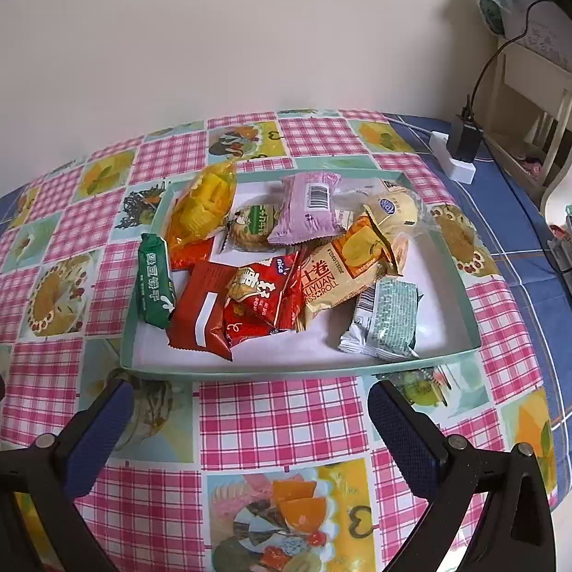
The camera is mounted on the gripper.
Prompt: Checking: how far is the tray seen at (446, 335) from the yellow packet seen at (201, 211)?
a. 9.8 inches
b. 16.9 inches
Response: a

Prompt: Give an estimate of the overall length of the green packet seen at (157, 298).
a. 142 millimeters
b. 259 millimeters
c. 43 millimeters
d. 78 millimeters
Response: d

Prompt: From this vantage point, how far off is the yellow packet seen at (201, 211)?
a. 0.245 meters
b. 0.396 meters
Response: a

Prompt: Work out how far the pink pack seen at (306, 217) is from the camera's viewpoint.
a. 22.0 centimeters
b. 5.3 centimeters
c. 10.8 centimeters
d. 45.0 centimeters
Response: a

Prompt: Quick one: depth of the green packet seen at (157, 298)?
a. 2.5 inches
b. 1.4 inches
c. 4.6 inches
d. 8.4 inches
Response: d

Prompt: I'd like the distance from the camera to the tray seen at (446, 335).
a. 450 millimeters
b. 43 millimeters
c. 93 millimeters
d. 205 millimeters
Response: d

